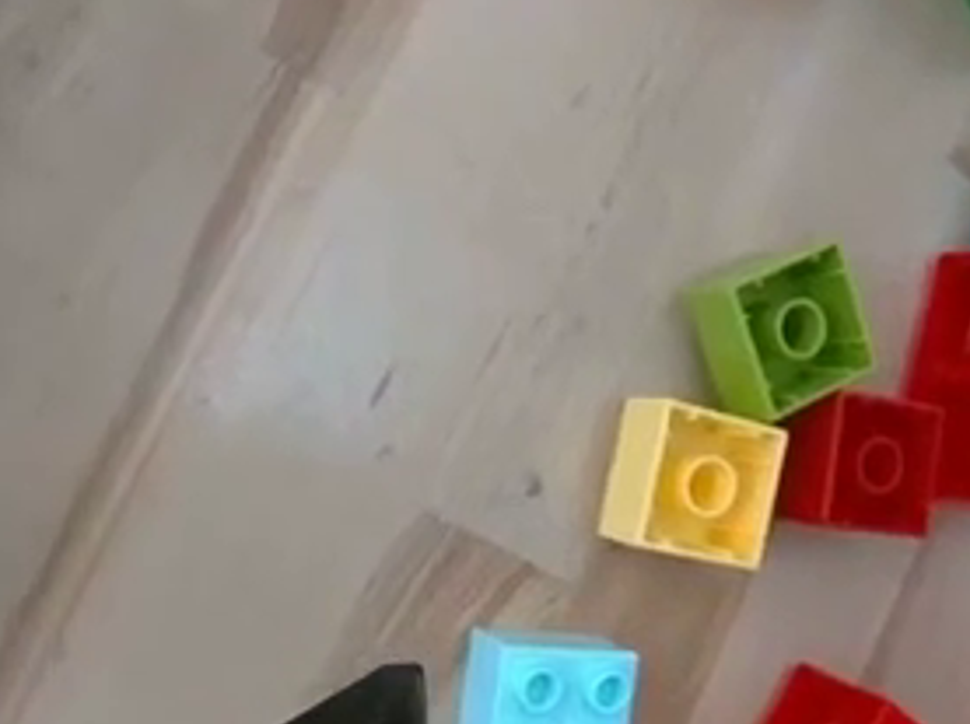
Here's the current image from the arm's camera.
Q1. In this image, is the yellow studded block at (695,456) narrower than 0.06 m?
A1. yes

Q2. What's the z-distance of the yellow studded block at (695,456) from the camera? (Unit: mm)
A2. 245

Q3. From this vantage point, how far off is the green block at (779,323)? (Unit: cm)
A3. 24.7

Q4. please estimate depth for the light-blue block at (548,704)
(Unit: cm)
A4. 23.2

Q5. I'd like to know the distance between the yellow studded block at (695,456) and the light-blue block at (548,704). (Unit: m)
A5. 0.061

